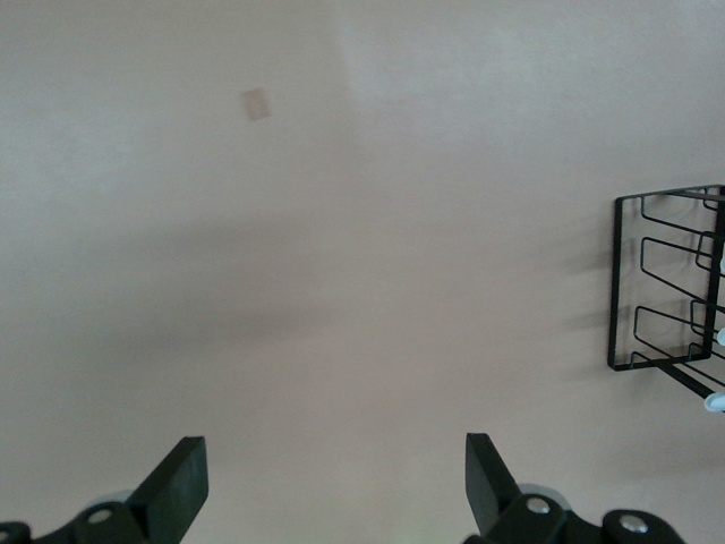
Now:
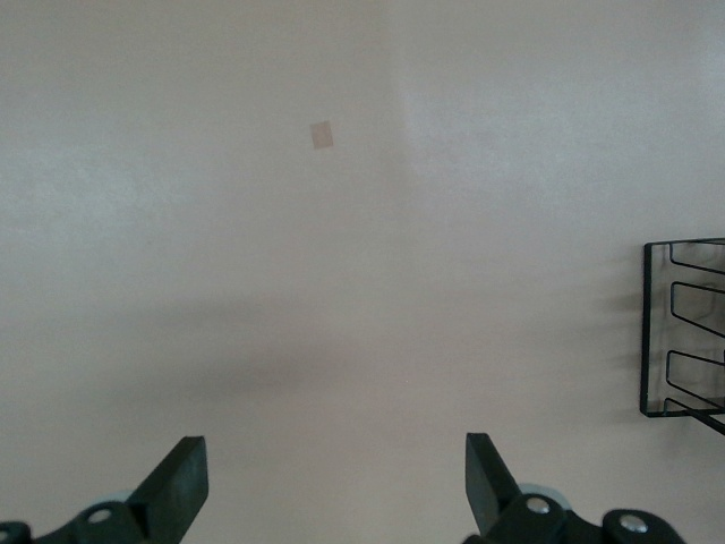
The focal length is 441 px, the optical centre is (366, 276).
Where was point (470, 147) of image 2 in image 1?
[423, 106]
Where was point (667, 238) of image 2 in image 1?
[639, 191]
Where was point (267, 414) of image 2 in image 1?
[235, 401]
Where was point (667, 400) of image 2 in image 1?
[634, 354]
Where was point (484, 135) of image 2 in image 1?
[438, 91]
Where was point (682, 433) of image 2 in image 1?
[647, 383]
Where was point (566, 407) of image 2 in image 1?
[536, 368]
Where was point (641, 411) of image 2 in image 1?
[609, 365]
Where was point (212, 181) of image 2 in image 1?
[140, 166]
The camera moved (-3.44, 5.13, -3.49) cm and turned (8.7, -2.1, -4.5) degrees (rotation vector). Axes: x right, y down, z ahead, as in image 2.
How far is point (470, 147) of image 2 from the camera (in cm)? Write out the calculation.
Match in image 1: (423, 106)
Lens distortion: small
Without the rotation = (423, 106) rotated by (-8.7, 2.1, 4.5) degrees = (447, 184)
Shift in y = 184 - 147 = 37 px
Pixels from centre = 184 - 276 = -92 px
Depth = (focal length * move down - pixels from centre * move ahead) / shift = (441 * 5.13 - (-92) * (-3.49)) / 37 = (2262.33 - 321.08) / 37 = 1941.25 / 37 = 52.5 cm
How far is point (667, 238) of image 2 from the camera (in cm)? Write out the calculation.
Match in image 1: (639, 191)
Lens distortion: small
Without the rotation = (639, 191) rotated by (-8.7, 2.1, 4.5) degrees = (661, 280)
Shift in y = 280 - 238 = 42 px
Pixels from centre = 280 - 276 = 4 px
Depth = (focal length * move down - pixels from centre * move ahead) / shift = (441 * 5.13 - 4 * (-3.49)) / 42 = (2262.33 - (-13.96)) / 42 = 2276.29 / 42 = 54.2 cm
